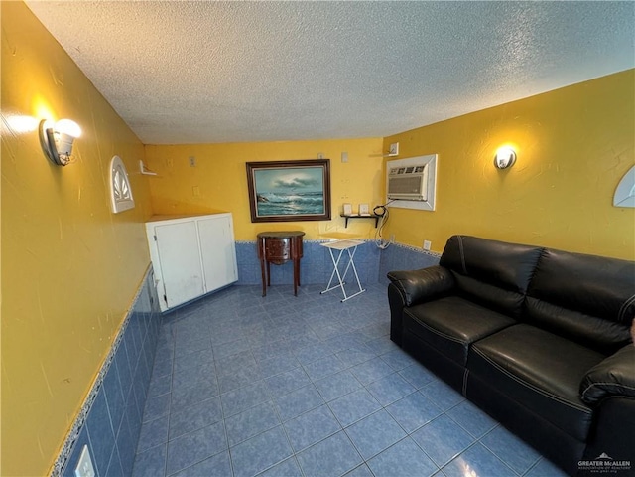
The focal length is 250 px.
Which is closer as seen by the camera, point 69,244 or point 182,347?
point 69,244

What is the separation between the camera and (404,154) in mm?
3160

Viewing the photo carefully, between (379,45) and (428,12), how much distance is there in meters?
0.27

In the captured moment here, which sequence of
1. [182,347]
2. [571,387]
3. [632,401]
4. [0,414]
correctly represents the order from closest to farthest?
[0,414] → [632,401] → [571,387] → [182,347]

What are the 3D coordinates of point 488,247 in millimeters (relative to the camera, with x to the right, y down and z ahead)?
(1406, 77, 2080)

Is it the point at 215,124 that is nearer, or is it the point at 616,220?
the point at 616,220

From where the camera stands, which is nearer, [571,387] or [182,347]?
[571,387]

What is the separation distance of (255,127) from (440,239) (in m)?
2.36

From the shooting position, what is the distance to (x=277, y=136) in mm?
3156

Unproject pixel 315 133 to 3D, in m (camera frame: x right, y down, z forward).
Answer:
(-0.03, -1.27, 3.08)

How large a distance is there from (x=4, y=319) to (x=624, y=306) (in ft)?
8.54

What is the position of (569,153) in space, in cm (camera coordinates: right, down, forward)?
(177, -60, 178)

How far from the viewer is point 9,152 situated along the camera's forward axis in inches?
28.2

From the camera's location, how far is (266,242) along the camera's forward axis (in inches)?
129

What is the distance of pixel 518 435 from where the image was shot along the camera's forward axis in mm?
1425

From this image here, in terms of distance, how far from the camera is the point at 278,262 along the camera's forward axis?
133 inches

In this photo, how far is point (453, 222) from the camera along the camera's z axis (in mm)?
2645

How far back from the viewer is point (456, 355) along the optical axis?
1690 millimetres

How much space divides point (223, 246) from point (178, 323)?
1.09m

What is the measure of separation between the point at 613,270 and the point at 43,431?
8.69 ft

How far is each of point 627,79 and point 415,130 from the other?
5.39 feet

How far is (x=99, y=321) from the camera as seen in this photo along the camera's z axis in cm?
120

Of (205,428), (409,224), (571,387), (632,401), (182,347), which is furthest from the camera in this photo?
(409,224)
